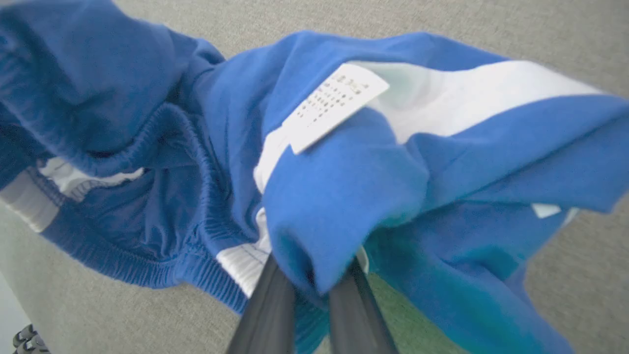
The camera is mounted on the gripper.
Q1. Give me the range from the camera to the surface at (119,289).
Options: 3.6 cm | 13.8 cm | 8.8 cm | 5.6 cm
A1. 13.8 cm

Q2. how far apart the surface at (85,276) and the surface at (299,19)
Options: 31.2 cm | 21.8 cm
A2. 21.8 cm

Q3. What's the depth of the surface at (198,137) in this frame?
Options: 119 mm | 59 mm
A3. 119 mm

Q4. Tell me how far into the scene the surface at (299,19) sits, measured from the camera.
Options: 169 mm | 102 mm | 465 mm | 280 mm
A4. 169 mm

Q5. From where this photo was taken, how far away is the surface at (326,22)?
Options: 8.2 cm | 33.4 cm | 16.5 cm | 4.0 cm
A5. 16.5 cm

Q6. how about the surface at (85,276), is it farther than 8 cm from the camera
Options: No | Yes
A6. Yes

